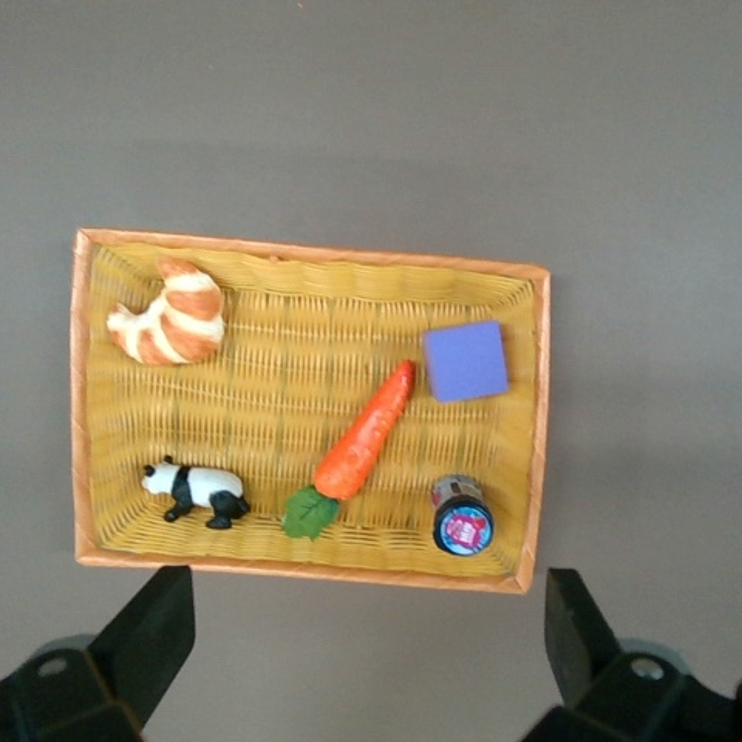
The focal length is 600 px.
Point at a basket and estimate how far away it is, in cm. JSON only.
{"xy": [320, 320], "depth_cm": 55.6}
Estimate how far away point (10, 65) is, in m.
0.53
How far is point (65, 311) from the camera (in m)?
0.55
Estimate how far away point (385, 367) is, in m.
0.56
